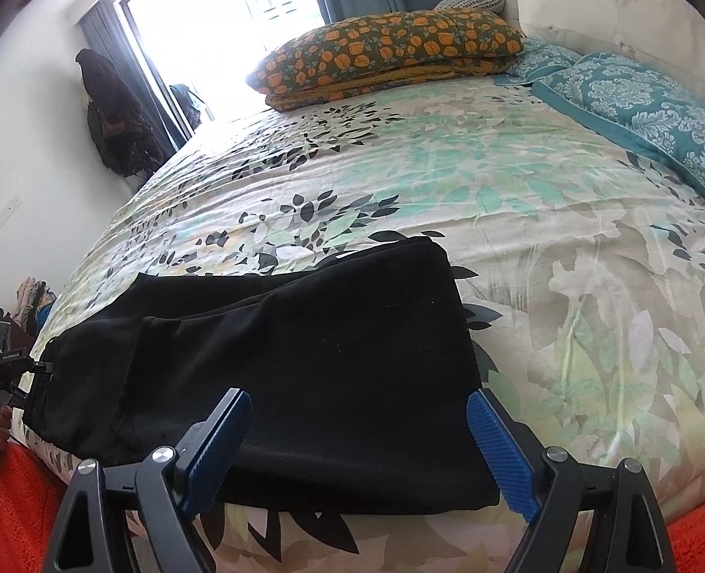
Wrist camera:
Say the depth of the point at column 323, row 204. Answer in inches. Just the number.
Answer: 15.2
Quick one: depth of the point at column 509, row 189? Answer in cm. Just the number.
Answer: 30.5
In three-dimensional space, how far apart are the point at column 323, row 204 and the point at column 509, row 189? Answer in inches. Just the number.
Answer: 9.2
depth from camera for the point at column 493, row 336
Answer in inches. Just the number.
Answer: 7.4
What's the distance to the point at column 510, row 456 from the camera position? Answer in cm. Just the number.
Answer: 7.0
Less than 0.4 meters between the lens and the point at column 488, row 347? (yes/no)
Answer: yes
